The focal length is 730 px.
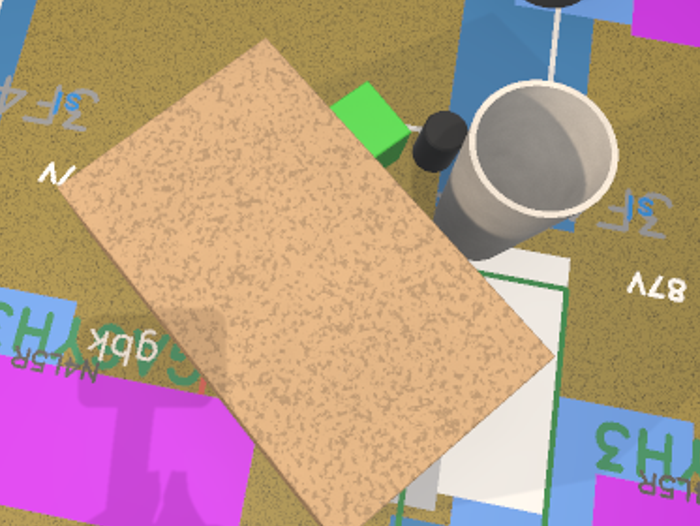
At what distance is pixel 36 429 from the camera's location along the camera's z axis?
39.2 cm

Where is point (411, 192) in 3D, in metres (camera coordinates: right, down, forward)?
(0.037, -0.043, 0.459)

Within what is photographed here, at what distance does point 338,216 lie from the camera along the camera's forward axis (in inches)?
14.44

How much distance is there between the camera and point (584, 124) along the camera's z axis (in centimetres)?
37.2

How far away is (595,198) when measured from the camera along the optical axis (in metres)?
0.351

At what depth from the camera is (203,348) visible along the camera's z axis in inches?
13.40

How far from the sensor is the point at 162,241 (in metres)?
0.351

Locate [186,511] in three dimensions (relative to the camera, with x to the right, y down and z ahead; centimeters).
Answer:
(-8.9, 13.7, 39.2)

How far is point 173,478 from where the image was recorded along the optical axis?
0.396 meters

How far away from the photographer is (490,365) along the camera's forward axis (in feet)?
1.171

